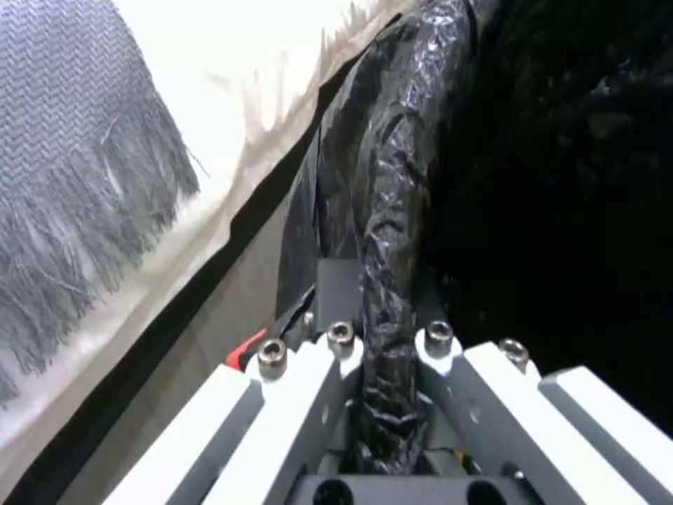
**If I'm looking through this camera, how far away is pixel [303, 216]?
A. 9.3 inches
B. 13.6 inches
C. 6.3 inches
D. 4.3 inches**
C.

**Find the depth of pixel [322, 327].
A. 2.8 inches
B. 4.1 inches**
B.

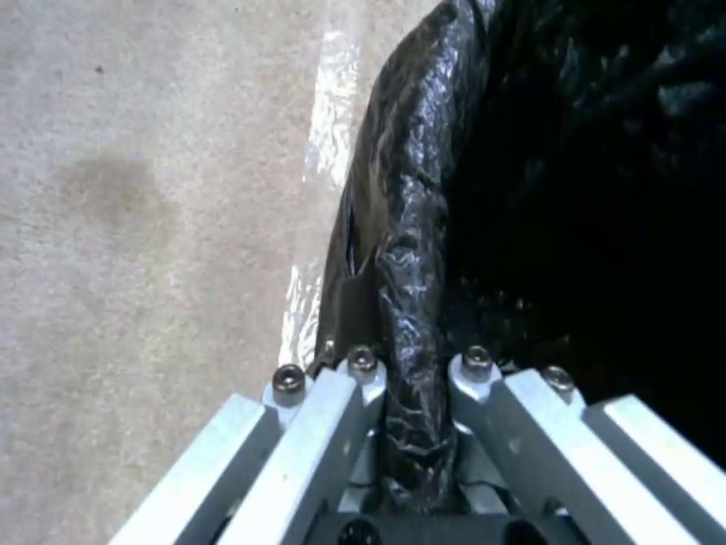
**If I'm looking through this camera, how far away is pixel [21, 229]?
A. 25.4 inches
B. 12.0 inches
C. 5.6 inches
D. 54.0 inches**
B.

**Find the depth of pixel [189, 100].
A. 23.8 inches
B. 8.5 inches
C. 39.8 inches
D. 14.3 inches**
D.

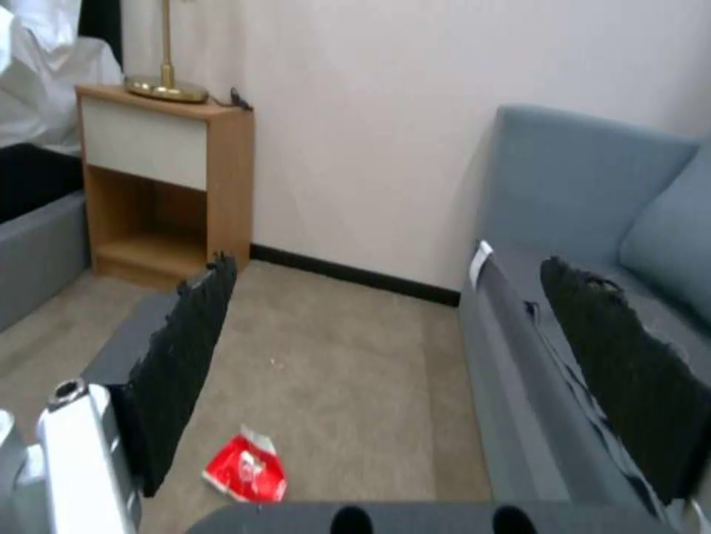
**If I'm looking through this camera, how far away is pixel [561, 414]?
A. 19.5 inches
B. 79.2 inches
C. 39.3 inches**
A.

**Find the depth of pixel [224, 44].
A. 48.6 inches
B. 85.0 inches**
A.

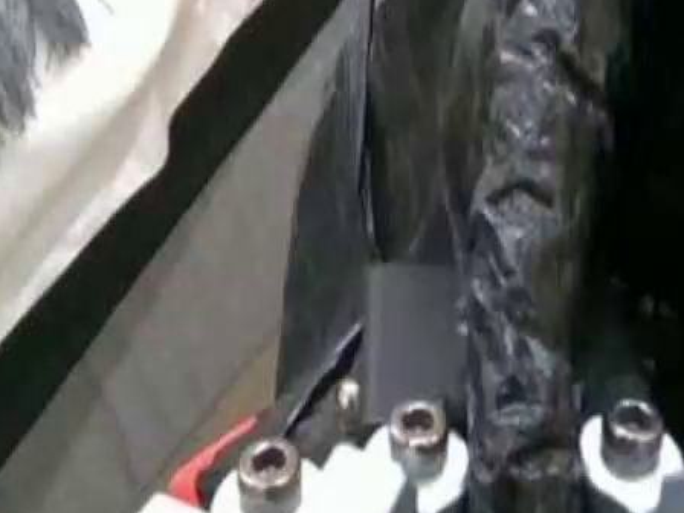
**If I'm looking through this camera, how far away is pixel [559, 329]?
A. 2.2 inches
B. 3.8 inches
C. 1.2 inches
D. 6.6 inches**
B.

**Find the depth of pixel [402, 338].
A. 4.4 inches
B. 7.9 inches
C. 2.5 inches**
A.

